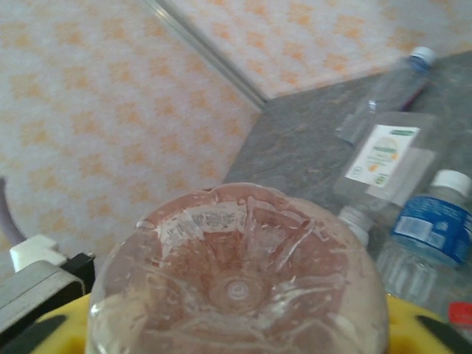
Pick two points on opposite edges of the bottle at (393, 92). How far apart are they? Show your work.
Actual size ~ 17.6 cm
Edge pixels: (351, 143), (430, 49)
Apparent size = sqrt((430 - 351)**2 + (143 - 49)**2) = 123 px
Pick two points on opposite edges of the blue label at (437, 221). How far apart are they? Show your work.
Actual size ~ 4.5 cm
Edge pixels: (428, 245), (446, 202)
Apparent size = sqrt((446 - 428)**2 + (245 - 202)**2) = 47 px
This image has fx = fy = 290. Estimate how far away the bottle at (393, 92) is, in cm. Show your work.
Distance from the camera = focal length * actual size / apparent size = 290 * 17.6 / 123 = 41.5 cm
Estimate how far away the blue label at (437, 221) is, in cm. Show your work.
Distance from the camera = focal length * actual size / apparent size = 290 * 4.5 / 47 = 27.8 cm
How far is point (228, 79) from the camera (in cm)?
79.7
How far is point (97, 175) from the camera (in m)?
0.643
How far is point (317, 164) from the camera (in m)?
0.519
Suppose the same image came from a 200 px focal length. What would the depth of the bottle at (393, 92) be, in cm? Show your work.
Distance from the camera = focal length * actual size / apparent size = 200 * 17.6 / 123 = 28.6 cm
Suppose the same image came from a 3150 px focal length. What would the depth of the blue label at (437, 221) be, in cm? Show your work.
Distance from the camera = focal length * actual size / apparent size = 3150 * 4.5 / 47 = 301.6 cm
